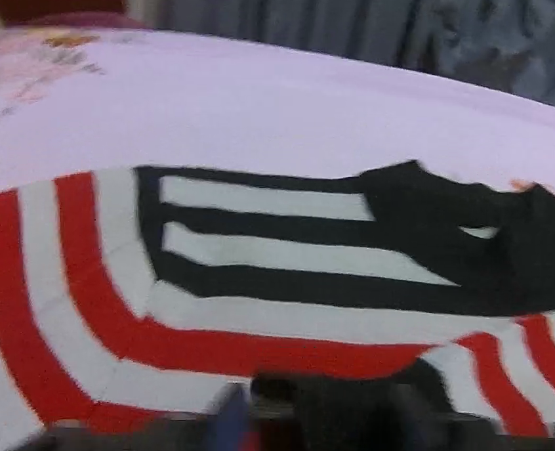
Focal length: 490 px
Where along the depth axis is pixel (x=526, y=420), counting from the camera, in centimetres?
Roughly 14.8 cm from the viewpoint.
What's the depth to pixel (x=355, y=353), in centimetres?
About 17.9 cm.
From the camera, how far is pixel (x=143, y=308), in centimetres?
The camera is 18.2 cm from pixel (x=143, y=308).
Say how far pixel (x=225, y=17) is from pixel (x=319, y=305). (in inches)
Just about 53.2 in.
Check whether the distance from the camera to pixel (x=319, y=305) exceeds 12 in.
no
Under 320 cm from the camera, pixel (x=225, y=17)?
yes
